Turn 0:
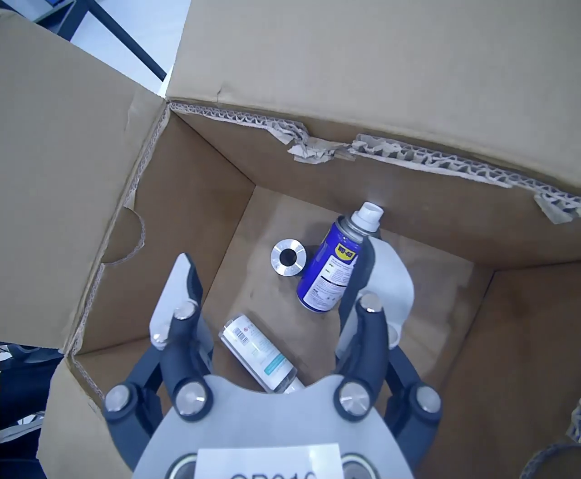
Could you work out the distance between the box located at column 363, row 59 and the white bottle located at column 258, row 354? 25.9 cm
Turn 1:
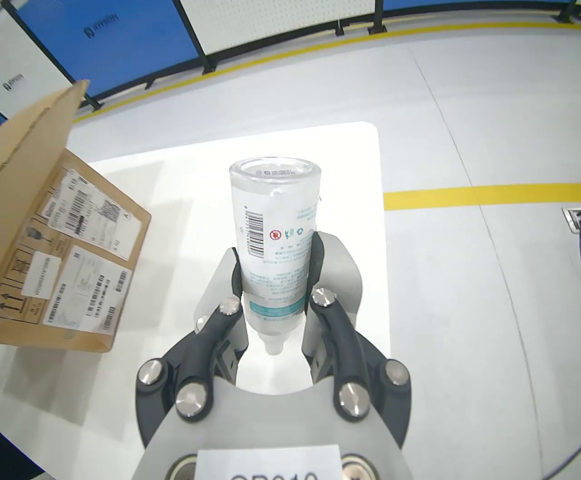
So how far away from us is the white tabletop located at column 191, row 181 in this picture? 41.3 cm
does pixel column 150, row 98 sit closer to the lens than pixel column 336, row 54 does No
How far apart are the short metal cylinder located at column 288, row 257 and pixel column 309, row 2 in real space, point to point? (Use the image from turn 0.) 21.4 cm
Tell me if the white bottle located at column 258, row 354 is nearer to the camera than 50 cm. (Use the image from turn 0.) Yes
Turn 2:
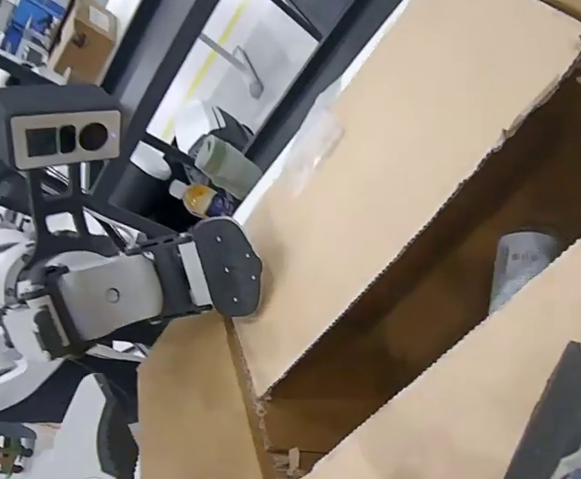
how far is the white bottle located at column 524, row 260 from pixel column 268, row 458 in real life 19.8 cm
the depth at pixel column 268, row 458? 21.9 cm
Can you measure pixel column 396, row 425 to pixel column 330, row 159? 15.6 cm
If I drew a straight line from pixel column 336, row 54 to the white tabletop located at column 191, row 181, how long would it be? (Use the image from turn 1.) 194.2 cm
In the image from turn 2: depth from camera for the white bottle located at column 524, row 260 27.2 cm
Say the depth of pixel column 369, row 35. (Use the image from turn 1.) 169.3 cm
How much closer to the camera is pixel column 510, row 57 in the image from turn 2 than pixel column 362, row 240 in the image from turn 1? 9.7 cm
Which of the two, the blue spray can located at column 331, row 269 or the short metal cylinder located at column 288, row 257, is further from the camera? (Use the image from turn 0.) The short metal cylinder
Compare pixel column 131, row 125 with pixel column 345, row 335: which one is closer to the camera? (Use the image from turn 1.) Pixel column 345, row 335
